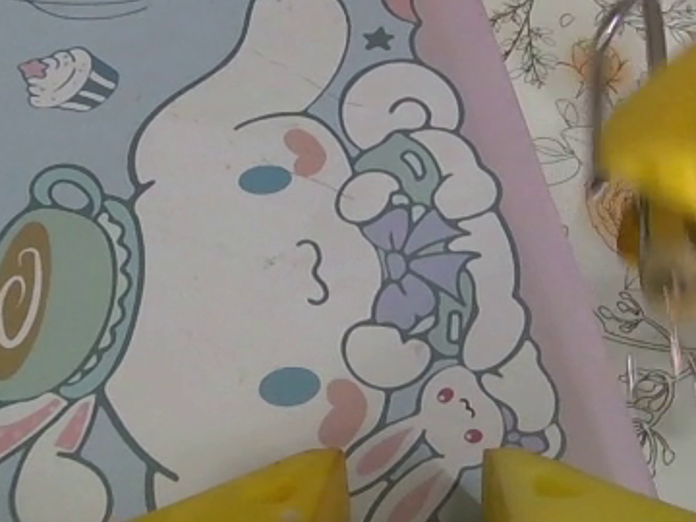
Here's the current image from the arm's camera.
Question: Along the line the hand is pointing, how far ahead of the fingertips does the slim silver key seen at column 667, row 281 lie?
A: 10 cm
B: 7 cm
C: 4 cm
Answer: B

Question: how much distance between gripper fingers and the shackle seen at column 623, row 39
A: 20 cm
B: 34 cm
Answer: A

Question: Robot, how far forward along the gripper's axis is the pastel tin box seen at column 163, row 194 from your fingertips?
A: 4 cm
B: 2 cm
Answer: A

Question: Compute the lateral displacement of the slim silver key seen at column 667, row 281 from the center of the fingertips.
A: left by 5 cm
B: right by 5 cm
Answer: B

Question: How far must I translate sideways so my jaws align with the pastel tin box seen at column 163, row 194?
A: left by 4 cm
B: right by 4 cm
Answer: A

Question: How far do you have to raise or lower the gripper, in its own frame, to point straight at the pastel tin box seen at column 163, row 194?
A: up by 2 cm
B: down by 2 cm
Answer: A

